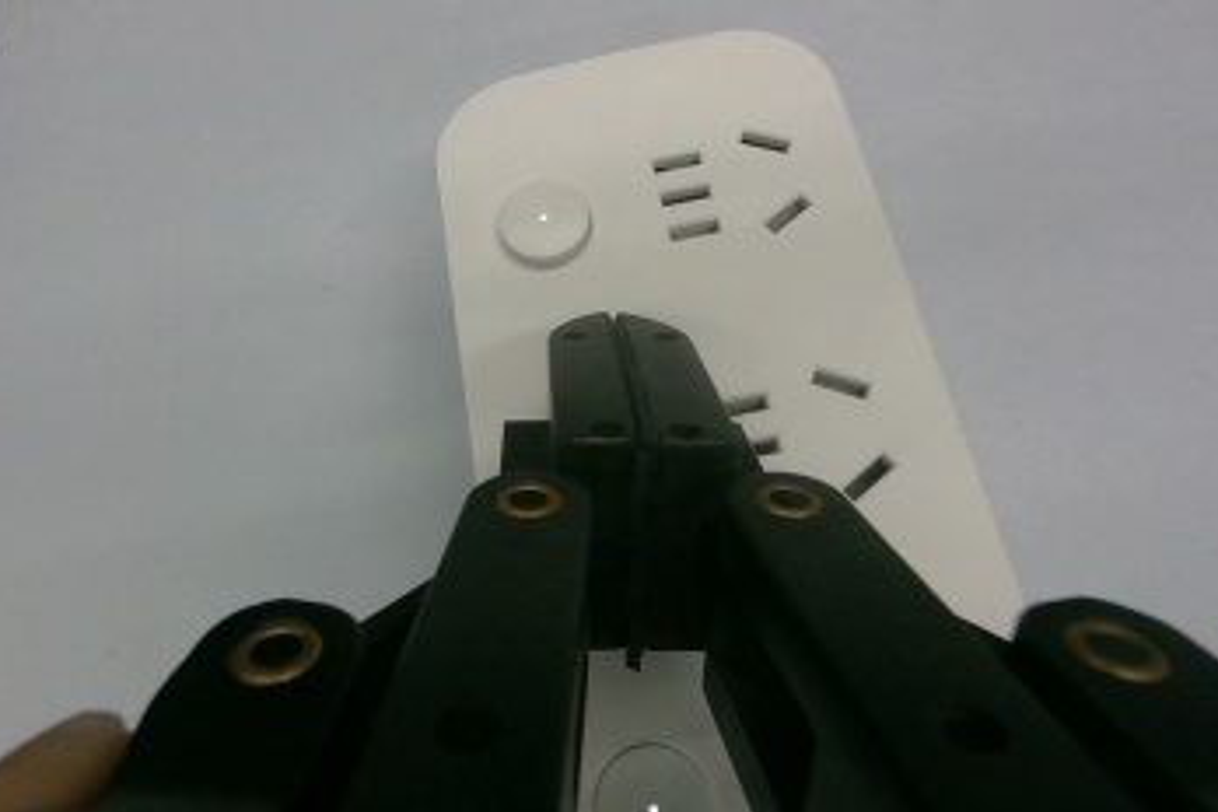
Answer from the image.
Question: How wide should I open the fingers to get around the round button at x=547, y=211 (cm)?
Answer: Around 1.4 cm.

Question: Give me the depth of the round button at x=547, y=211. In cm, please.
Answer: Around 12.1 cm.

